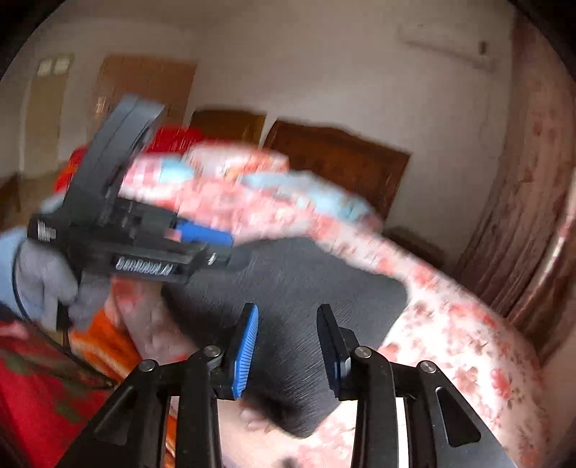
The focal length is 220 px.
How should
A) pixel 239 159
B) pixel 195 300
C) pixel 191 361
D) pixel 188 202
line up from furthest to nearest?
pixel 239 159, pixel 188 202, pixel 195 300, pixel 191 361

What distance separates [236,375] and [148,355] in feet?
0.55

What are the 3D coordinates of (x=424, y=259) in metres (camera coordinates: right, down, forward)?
(0.981, 0.066, 1.368)

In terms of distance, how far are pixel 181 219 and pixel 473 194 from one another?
1911mm

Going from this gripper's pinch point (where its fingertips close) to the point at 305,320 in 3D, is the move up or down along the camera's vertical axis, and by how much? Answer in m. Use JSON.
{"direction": "down", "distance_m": 0.024}

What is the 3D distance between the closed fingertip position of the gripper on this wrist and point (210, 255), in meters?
0.09

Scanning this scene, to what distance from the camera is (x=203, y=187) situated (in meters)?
0.62

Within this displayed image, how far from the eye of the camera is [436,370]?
0.06m

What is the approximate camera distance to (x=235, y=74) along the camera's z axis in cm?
247.9

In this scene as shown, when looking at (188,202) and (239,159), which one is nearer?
(188,202)

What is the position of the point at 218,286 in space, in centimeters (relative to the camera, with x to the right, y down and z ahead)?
(-6.4, 3.3, 19.7)

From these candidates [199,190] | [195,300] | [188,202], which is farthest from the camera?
[199,190]

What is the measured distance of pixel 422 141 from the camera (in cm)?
142.2

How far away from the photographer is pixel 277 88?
2142 millimetres

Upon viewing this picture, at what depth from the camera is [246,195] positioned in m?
0.62

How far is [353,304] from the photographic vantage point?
22.2cm

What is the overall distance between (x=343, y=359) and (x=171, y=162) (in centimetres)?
151.3

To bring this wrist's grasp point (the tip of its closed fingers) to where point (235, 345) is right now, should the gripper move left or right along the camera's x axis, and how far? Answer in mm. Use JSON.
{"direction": "left", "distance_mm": 22}

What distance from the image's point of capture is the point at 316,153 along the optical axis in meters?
1.98

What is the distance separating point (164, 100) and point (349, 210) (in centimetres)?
404.2

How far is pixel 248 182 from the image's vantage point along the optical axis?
1187 mm

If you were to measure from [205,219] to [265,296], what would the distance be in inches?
11.79

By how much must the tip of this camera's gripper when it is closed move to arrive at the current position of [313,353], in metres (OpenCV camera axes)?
(0.018, 0.043, 0.027)

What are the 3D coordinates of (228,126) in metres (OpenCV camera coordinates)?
(-0.793, -1.656, 2.551)

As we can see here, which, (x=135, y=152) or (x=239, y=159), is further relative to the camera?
(x=239, y=159)

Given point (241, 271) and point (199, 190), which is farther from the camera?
point (199, 190)

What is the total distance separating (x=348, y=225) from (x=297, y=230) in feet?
0.67
